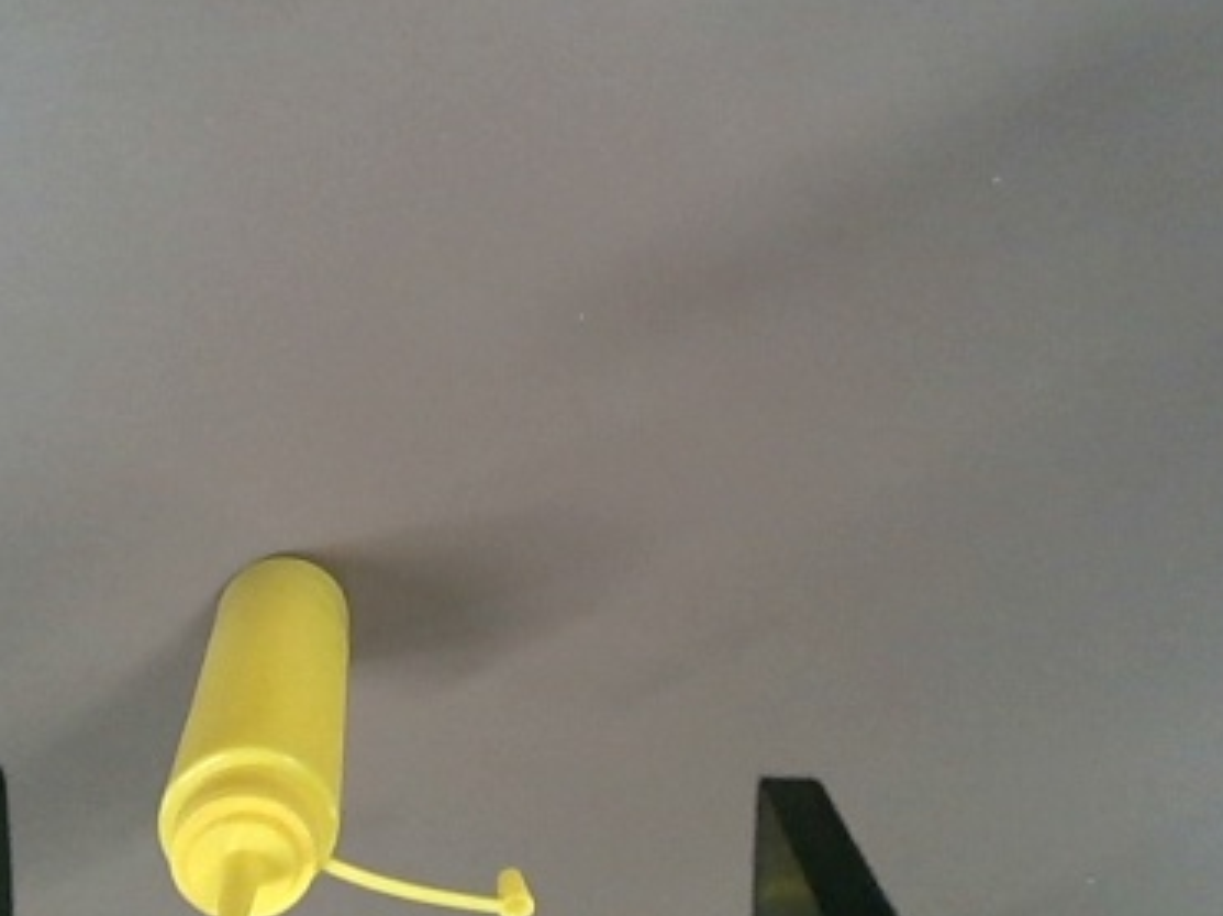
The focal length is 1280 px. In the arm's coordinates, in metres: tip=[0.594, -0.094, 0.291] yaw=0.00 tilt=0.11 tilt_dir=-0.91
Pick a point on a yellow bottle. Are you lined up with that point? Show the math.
Yellow bottle: pixel (252, 805)
Spot straight below the gripper: (379, 343)
Gap right in the picture ≈ -0.036 m
Gap up in the picture ≈ -0.091 m
Picture right, in the arm's axes = (cos(yaw), sin(yaw)) = (cos(0.00), sin(0.00)) = (1.000, 0.000)
Picture up, in the arm's axes = (-sin(yaw), cos(yaw)) = (0.000, 1.000)
Move = gap right · picture right + gap up · picture up = -0.036 · (1.000, 0.000) + (-0.091) · (0.000, 1.000) = (-0.036, -0.091) m
New position = tip + move = (0.594, -0.094) + (-0.036, -0.091) = (0.558, -0.185) m
Distance to move = √((-0.036)² + (-0.091)²) = 0.098 m
Lined up (within 0.02 m)? 0.098 ≥ 0.02, so no
